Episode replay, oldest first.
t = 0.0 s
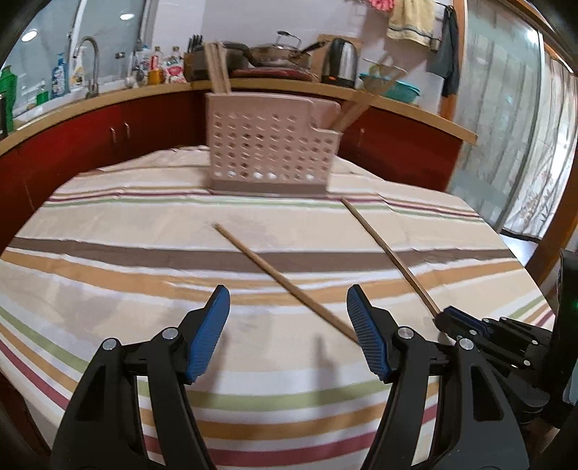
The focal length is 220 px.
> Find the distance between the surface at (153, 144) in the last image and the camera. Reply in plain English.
About 736 mm from the camera.
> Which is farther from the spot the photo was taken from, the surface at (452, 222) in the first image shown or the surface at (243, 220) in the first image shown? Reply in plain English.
That's the surface at (452, 222) in the first image shown.
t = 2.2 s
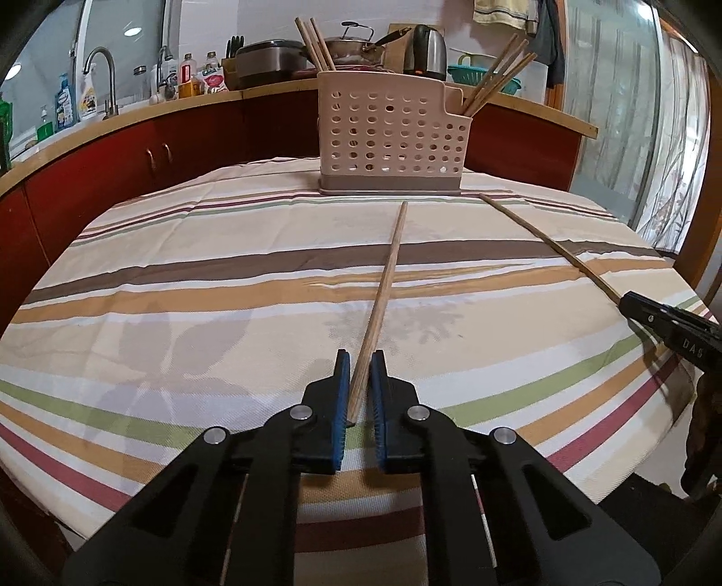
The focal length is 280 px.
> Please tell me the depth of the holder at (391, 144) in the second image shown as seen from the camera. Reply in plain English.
That's 282 mm.
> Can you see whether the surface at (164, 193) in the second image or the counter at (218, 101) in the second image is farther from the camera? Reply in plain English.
The counter at (218, 101) in the second image, by depth.
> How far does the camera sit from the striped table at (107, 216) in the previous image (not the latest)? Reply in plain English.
It's roughly 245 mm from the lens.
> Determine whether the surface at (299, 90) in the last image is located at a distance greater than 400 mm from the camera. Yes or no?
yes
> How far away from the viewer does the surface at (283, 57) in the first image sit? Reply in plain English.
Close to 768 mm.
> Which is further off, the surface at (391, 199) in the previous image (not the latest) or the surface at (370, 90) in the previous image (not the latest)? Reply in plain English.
the surface at (391, 199) in the previous image (not the latest)
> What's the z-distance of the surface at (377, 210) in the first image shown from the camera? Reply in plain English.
Close to 331 mm.
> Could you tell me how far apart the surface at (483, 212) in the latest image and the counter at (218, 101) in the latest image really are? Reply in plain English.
The distance is about 888 mm.
